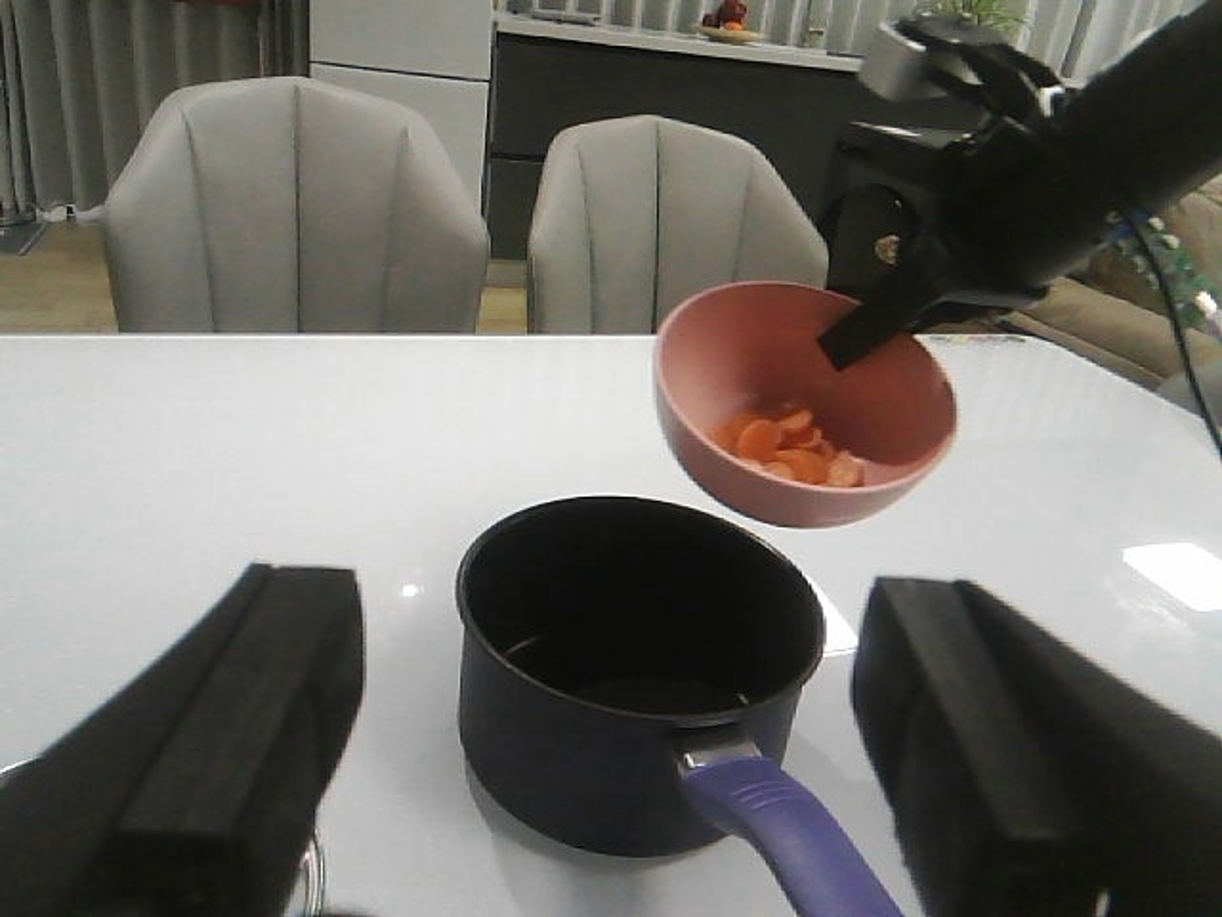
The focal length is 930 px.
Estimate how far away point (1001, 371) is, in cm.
105.0
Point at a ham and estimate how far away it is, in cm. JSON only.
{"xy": [787, 446], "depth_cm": 43.8}
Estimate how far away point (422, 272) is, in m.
1.32
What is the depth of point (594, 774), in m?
0.38
